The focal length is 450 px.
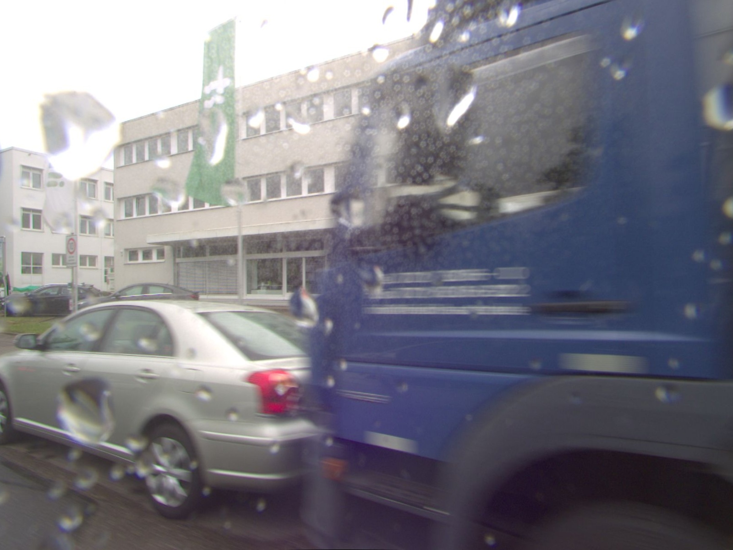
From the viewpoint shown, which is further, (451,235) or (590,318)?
(451,235)

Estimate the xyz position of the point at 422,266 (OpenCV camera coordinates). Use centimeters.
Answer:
(22, -3, 184)

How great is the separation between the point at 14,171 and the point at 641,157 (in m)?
48.5

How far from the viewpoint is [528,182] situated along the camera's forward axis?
364cm

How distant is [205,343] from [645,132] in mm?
2809

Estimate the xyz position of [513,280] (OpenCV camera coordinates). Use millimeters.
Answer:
(499, 19, 1571)

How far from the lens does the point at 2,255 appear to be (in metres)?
16.5

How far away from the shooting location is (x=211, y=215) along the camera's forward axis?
27253 mm

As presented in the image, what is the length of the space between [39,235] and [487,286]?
48.0 m

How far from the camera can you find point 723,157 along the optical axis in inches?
54.9

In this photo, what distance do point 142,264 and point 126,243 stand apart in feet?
7.59

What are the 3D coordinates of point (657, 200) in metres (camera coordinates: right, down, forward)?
(0.88, -0.22, 1.42)

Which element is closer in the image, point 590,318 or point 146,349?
point 590,318

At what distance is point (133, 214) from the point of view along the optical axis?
107ft

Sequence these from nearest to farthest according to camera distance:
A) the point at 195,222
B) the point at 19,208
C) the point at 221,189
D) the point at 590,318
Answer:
the point at 590,318 → the point at 221,189 → the point at 195,222 → the point at 19,208

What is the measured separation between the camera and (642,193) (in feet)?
4.96

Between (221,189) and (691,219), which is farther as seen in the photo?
(221,189)

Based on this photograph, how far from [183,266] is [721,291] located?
30.2 meters

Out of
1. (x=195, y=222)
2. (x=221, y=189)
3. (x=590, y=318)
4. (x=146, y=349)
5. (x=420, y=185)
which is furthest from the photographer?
(x=195, y=222)

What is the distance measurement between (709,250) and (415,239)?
88 centimetres

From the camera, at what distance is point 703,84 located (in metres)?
1.44

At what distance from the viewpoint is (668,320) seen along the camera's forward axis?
4.44ft

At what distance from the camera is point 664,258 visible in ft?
4.55
